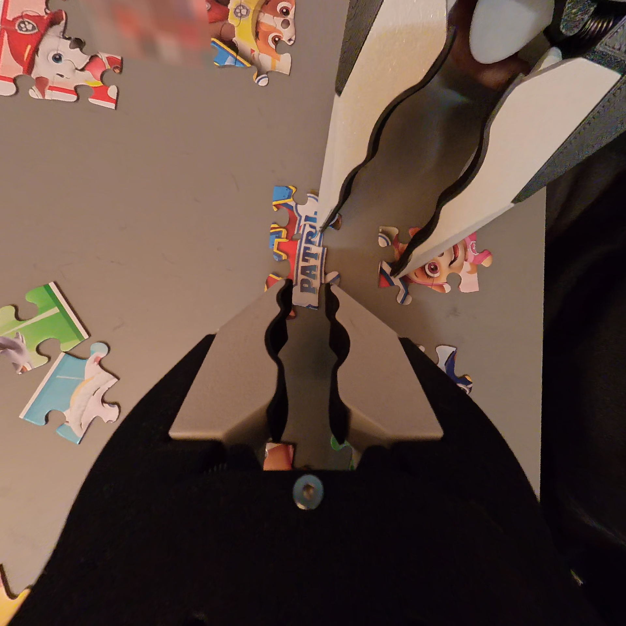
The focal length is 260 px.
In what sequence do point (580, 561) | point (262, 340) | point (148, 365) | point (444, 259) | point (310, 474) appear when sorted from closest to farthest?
point (310, 474)
point (262, 340)
point (148, 365)
point (444, 259)
point (580, 561)

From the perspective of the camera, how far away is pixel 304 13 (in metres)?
0.170

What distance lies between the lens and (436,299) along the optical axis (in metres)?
0.167

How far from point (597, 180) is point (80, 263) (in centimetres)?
39.5

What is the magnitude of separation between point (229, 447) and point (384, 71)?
0.133 meters

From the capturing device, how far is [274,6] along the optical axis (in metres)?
0.168

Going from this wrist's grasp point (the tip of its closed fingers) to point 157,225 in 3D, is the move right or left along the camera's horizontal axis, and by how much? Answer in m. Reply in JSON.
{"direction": "left", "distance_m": 0.090}

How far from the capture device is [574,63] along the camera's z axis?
0.079 metres

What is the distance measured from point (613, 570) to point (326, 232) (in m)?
0.301

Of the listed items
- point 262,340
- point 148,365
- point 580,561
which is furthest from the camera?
point 580,561

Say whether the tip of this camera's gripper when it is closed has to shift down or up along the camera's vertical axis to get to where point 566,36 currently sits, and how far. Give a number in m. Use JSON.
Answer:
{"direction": "up", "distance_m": 0.067}

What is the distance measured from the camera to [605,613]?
0.187 meters

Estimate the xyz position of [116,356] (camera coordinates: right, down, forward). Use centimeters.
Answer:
(-10.9, 2.4, 14.5)

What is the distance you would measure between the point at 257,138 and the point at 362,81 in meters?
0.084

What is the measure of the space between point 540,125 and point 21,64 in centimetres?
26.1

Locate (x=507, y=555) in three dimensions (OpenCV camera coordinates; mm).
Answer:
(31, 39, 43)

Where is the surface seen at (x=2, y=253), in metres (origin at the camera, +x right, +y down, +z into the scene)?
(-0.168, -0.032, 0.142)

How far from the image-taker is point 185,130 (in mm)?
157

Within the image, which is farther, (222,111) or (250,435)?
(222,111)

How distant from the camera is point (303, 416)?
0.503ft

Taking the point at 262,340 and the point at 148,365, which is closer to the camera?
the point at 262,340

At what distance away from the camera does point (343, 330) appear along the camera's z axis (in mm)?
100

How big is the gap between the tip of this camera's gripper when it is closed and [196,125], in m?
0.121

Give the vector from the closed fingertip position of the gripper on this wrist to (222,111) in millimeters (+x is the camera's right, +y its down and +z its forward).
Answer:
(-55, -109, 8)

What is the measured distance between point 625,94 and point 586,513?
0.234m

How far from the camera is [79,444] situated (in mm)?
139

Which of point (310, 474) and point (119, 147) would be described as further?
point (119, 147)
